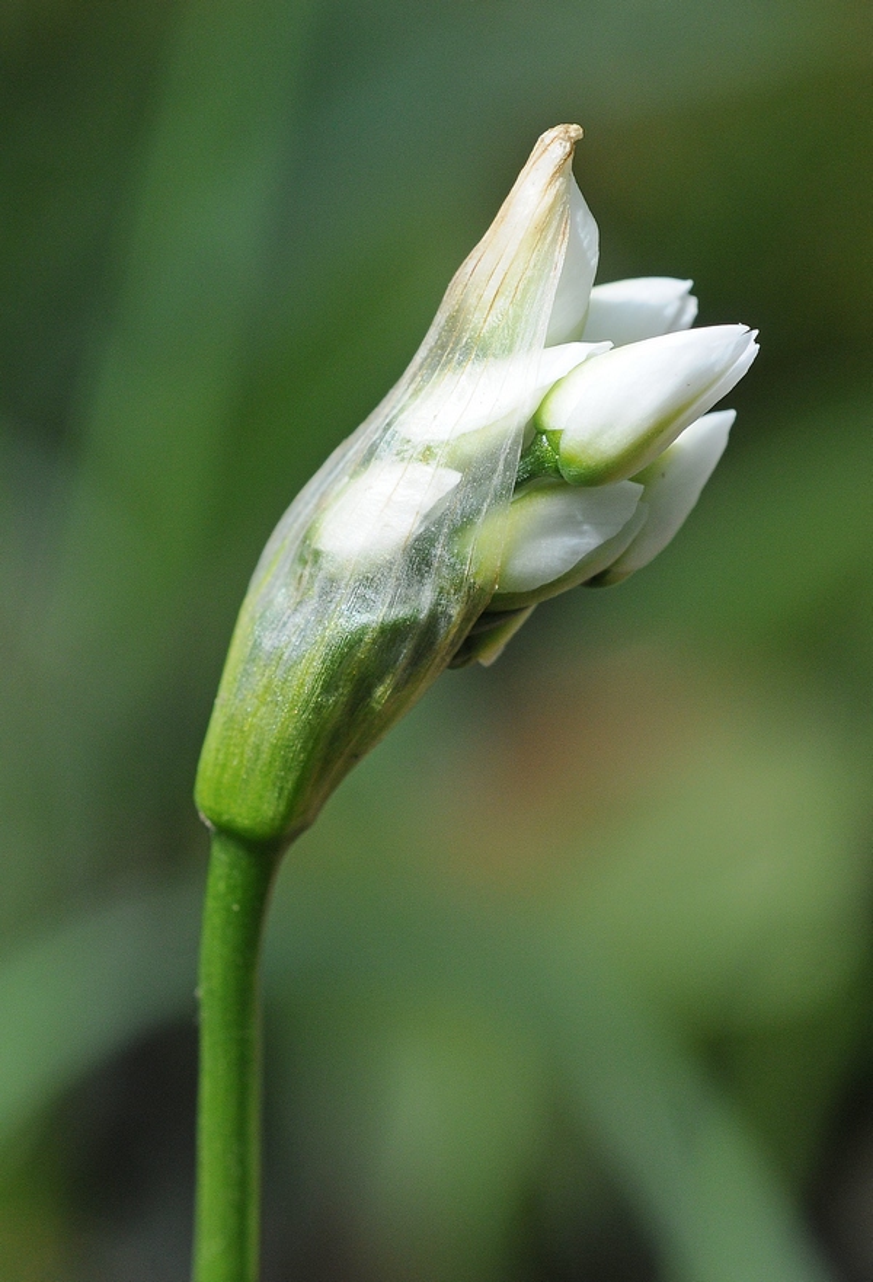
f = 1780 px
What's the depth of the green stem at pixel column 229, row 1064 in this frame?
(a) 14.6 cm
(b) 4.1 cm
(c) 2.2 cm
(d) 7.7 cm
d
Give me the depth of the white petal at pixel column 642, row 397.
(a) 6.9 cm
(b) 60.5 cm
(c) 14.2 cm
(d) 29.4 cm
a
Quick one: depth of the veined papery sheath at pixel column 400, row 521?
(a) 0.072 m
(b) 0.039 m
a
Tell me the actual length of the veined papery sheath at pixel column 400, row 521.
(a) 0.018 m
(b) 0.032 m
b
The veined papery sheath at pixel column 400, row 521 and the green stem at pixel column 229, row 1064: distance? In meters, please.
0.025 m.
